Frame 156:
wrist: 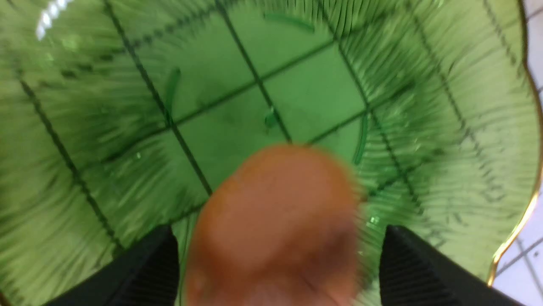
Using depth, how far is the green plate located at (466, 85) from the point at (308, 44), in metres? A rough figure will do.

The distance separating the green plate located at (466, 85) and the point at (308, 44) is roughly 0.09 m.

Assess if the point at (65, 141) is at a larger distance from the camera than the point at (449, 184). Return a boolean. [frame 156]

false

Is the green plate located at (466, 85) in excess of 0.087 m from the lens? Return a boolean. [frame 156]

true

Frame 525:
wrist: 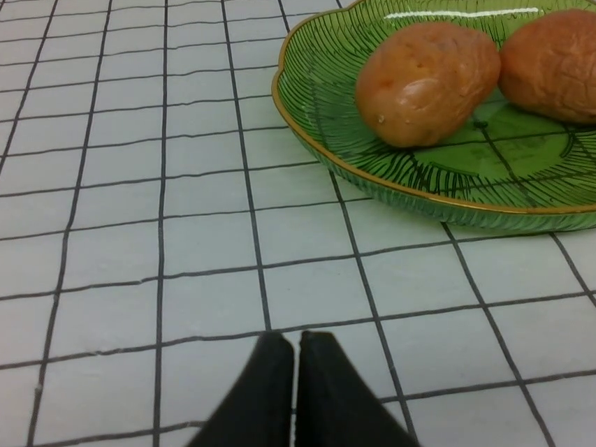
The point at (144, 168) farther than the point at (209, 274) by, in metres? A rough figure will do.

Seen from the camera, the point at (144, 168) lies further off than the point at (209, 274) by about 0.06 m.

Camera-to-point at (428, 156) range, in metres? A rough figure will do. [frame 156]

Judging by eye, the point at (428, 156) is 0.21 m from the camera.

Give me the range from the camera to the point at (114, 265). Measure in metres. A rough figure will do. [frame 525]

The camera is separated from the point at (114, 265) by 0.31 m.

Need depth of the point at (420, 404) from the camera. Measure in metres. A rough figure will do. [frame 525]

Measured from the camera, the point at (420, 404) is 0.25 m away.

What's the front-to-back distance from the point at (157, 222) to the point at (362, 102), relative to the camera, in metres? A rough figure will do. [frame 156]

The range offset of the point at (362, 102) beyond the point at (157, 222) is 0.03 m.

